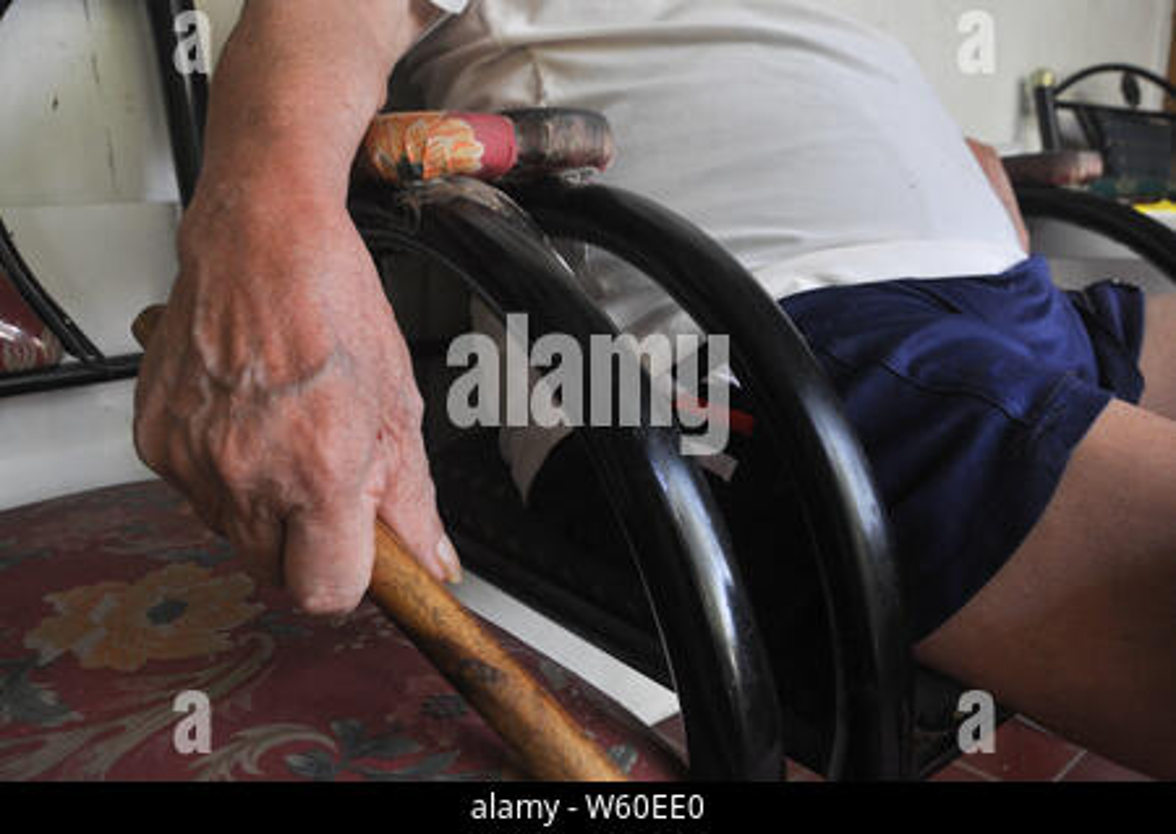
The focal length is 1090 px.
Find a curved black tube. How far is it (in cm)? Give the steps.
Pixel: (798, 448)
Opposite edges: (625, 192), (908, 772)
Span in pixels = √((908 - 625)² + (772 - 192)²) = 645 px
Real span ≈ 28.9 cm
Depth = focal length · real span / span in pixels = 1090 · 28.9 / 645 = 48.8 cm
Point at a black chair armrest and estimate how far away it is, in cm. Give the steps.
Pixel: (625, 471)
Opposite edges: (448, 184), (782, 769)
Span in pixels = √((782 - 448)² + (769 - 184)²) = 674 px
Real span ≈ 27.3 cm
Depth = focal length · real span / span in pixels = 1090 · 27.3 / 674 = 44.1 cm
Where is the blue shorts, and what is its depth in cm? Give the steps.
Pixel: (970, 406)
Opposite edges: (915, 636), (1030, 260)
Span in pixels = √((1030 - 915)² + (636 - 260)²) = 393 px
Real span ≈ 20.2 cm
Depth = focal length · real span / span in pixels = 1090 · 20.2 / 393 = 56.0 cm
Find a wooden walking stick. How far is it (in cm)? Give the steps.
Pixel: (471, 657)
Opposite edges: (142, 312), (591, 777)
Span in pixels = √((591 - 142)² + (777 - 312)²) = 646 px
Real span ≈ 24.8 cm
Depth = focal length · real span / span in pixels = 1090 · 24.8 / 646 = 41.8 cm
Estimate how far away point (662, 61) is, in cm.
73.6
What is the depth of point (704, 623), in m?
0.433
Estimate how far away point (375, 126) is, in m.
0.538
